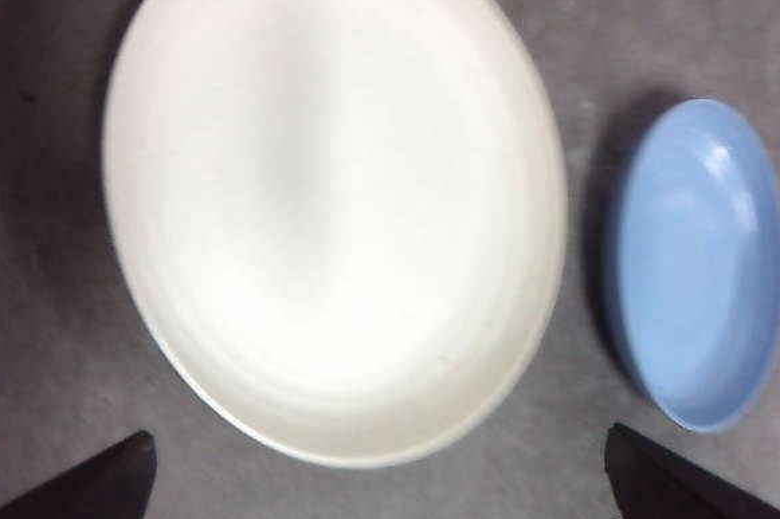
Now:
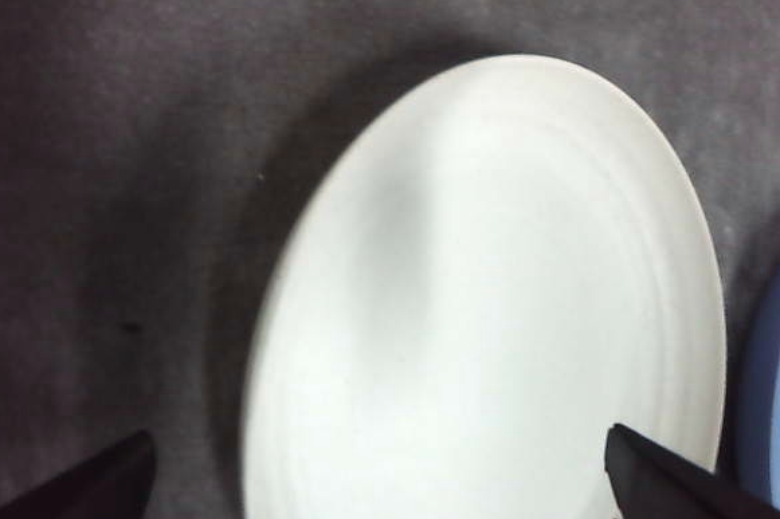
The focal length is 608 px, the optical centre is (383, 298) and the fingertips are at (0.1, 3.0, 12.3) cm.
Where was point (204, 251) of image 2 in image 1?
[84, 47]
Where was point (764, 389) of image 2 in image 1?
[616, 231]
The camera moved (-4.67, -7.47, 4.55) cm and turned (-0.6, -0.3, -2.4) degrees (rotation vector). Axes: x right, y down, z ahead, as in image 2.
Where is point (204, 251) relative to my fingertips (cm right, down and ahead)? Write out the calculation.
Same point in image 1: (84, 47)
Lens distortion: small
With the camera's turn undone = (84, 47) rotated by (0.6, 0.3, 2.4) degrees = (98, 28)
Parallax in y = 28 - 251 = -223 px
Pixels from centre = 28 - 298 = -270 px
Depth = (focal length * move down - pixels from centre * move ahead) / parallax = (608 * (-7.47) - (-270) * 4.55) / (-223) = (-4541.76 - (-1228.5)) / (-223) = -3313.26 / (-223) = 14.9 cm
Right of the camera = (x - centre x) * depth / focal length = (204 - 383) * 14.9 / 608 = -4.4 cm
Down from the camera = (y - centre y) * depth / focal length = (251 - 298) * 14.9 / 608 = -1.2 cm
Offset = (right, down, depth) - fingertips = (-4.4, -1.2, 14.9) - (0.1, 3.0, 12.3) = (-4.5, -4.2, 2.6) cm
Would the fingertips close on that exact spot? no
